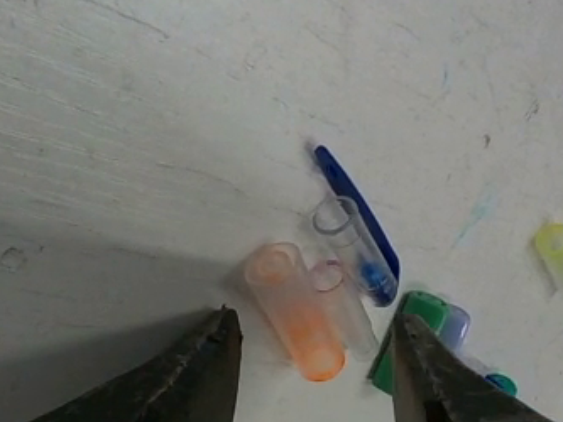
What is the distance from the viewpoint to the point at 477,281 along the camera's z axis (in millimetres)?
207

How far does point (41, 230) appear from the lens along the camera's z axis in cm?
11.9

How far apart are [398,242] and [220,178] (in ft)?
0.200

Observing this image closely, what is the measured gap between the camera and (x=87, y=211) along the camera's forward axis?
12.3 centimetres

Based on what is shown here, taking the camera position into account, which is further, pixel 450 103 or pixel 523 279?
pixel 523 279

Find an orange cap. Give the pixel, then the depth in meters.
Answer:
(289, 306), 0.159 meters

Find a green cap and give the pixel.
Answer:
[423,304]

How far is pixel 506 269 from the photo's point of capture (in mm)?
215

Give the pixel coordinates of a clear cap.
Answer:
(338, 237)

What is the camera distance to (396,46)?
0.151 meters

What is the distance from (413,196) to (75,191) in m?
0.088

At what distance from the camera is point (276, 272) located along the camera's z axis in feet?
0.507

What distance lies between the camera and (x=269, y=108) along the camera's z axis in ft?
0.450

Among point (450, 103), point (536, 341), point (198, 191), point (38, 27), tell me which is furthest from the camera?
point (536, 341)

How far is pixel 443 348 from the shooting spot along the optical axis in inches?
4.59

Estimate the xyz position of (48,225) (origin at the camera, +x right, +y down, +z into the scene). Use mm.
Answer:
(-41, 3, 120)

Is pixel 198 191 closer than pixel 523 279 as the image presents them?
Yes

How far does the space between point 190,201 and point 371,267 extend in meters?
0.054

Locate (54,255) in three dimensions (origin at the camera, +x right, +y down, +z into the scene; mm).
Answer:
(-40, 8, 122)

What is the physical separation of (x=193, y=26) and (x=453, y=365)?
0.074 metres
